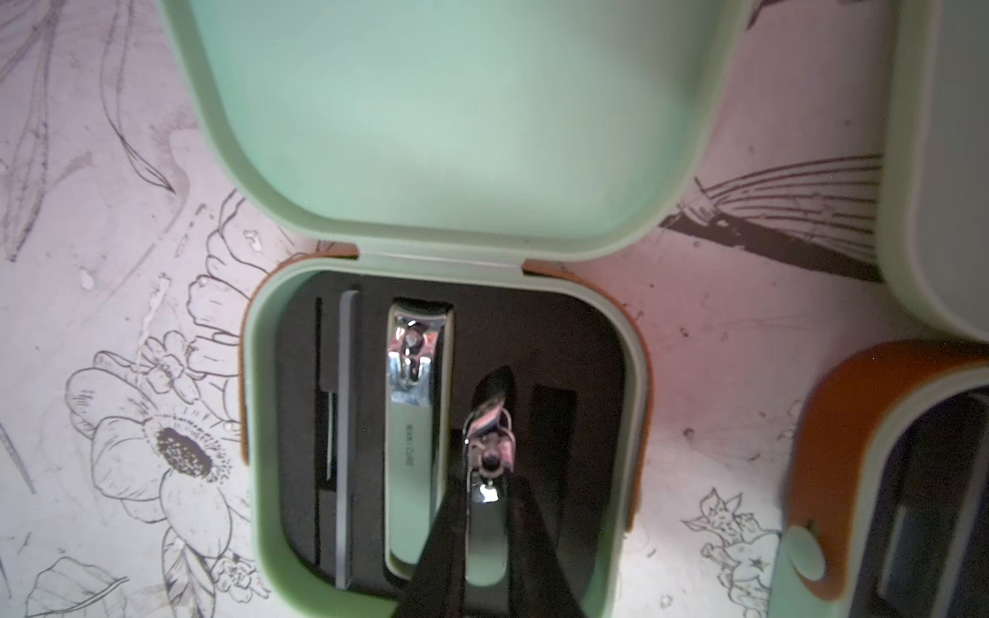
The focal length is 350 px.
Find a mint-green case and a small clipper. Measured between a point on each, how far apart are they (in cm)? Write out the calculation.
Mint-green case: pixel (469, 138), depth ≈ 7.5 cm
Small clipper: pixel (420, 329), depth ≈ 9.2 cm
Gap across the image ≈ 4.2 cm
Depth gap = 9.2 − 7.5 = 1.7 cm
Straight-line distance = √(gap across the image² + depth gap²) = √(4.2² + 1.7²) = 4.5 cm
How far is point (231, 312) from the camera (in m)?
0.117
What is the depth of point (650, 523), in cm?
11.0
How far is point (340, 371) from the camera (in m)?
0.097
